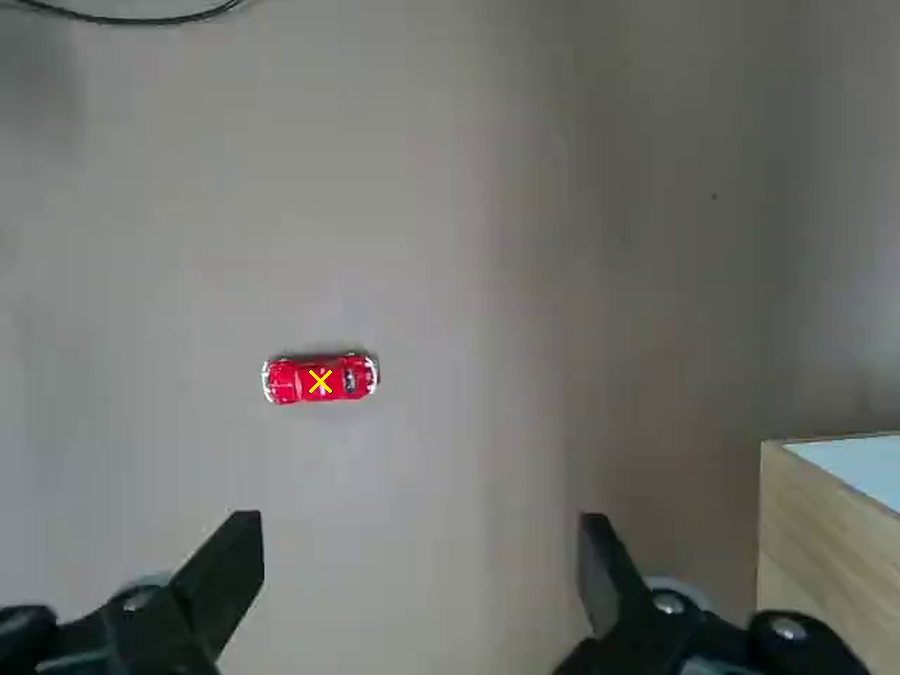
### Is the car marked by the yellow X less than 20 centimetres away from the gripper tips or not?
no

